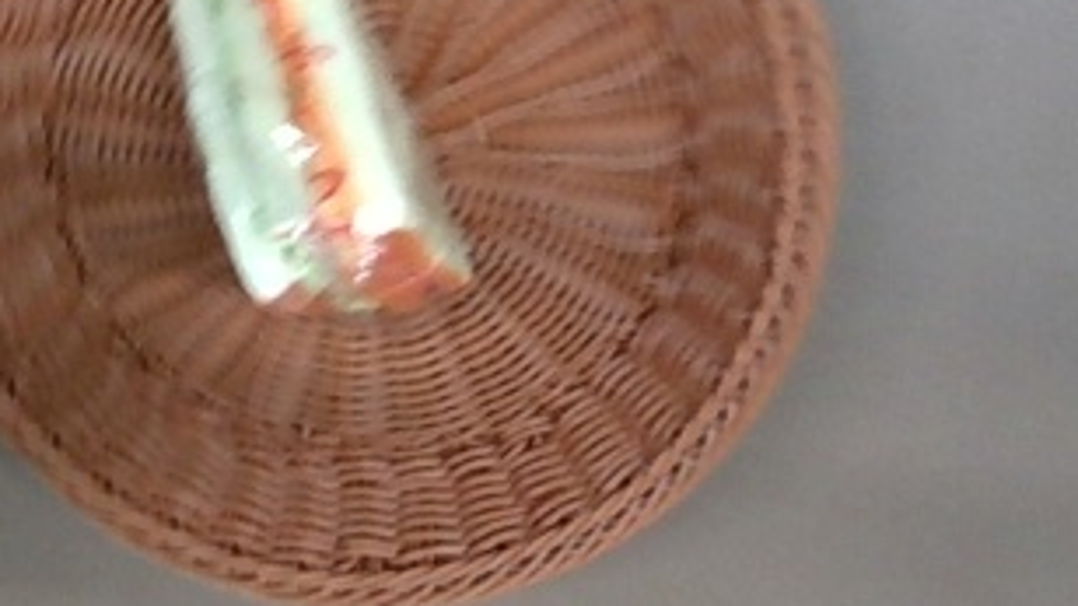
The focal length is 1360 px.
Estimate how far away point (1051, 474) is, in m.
0.493
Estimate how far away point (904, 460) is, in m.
0.494
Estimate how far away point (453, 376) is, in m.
0.480
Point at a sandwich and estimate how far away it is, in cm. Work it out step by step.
Position in the image: (299, 89)
Opposite edges: (195, 140), (378, 62)
Size in pixels = √((378 - 195)² + (140 - 62)²) = 199 px
Physical size ≈ 5.5 cm
Distance = focal length · physical size / size in pixels = 1360 · 5.5 / 199 = 37.6 cm
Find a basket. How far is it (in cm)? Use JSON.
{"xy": [628, 89], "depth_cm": 45.3}
